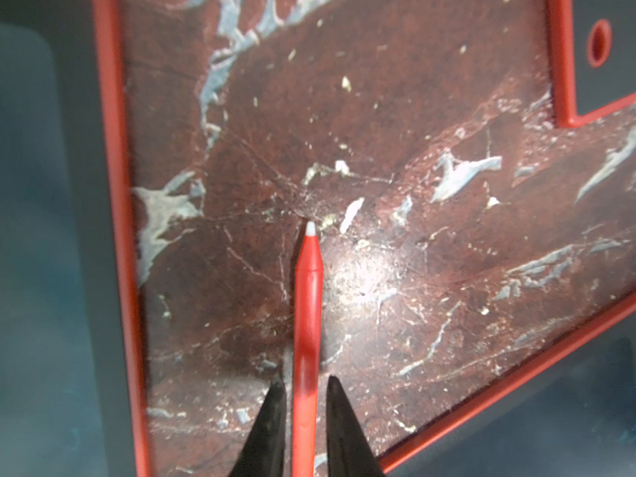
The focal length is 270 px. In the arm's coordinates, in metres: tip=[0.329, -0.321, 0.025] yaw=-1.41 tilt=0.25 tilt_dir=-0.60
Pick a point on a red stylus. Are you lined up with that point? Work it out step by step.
Red stylus: at (309, 270)
Spot straight below the gripper: (304, 387)
Error right in the picture ≈ 0.002 m
Error up in the picture ≈ 0.042 m
Picture right, in the arm's axes = (cos(yaw), sin(yaw)) = (cos(-1.41), sin(-1.41)) = (0.160, -0.987)
Picture up, in the arm's axes = (-sin(yaw), cos(yaw)) = (0.987, 0.160)
Move = error right * picture right + error up * picture up = 0.002 * (0.160, -0.987) + 0.042 * (0.987, 0.160) = (0.042, 0.005) m
Target = tip + move = (0.329, -0.321) + (0.042, 0.005) = (0.371, -0.316) m
Distance to move = sqrt(0.042^2 + 0.005^2) = 0.042 m
Lined up (within 0.02 m)? 0.042 >= 0.02, so no
